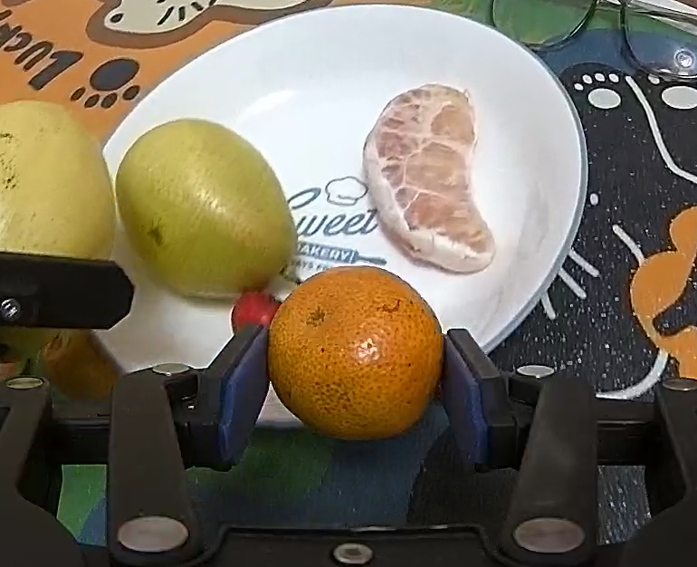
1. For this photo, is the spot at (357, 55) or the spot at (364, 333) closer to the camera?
the spot at (364, 333)
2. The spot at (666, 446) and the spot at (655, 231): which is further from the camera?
the spot at (655, 231)
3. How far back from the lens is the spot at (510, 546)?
about 2.4 in
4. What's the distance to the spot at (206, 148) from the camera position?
about 9.2 in
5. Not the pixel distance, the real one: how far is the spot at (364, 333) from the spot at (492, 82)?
about 7.0 in
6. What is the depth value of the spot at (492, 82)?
about 10.7 in
